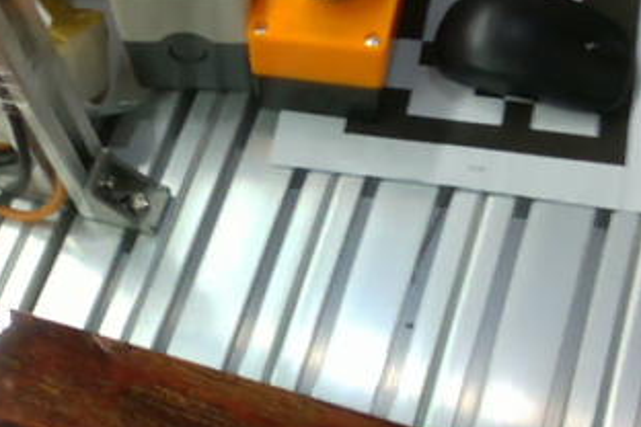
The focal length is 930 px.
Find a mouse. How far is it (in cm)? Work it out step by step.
Pixel: (531, 44)
Edge pixels: (437, 27), (634, 61)
Span in pixels = sqrt((634 - 437)^2 + (61 - 27)^2) = 200 px
True span: about 10.6 cm
Depth = focal length * true span / span in pixels = 930 * 10.6 / 200 = 49.3 cm
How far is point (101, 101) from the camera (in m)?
0.553
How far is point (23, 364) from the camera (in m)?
0.501
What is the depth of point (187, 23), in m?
0.498
